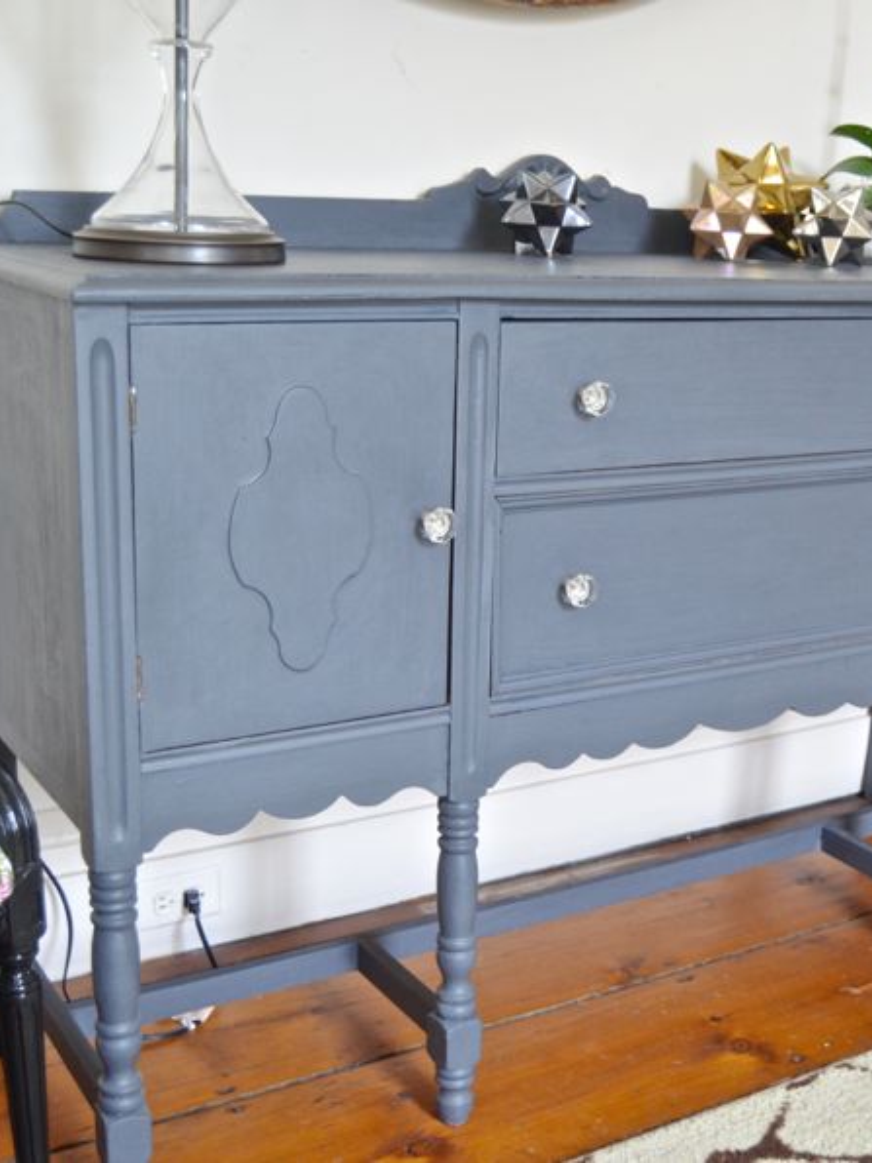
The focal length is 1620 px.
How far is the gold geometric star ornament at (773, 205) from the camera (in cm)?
230.9
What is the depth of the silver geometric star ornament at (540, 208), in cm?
208.8
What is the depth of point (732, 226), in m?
2.281
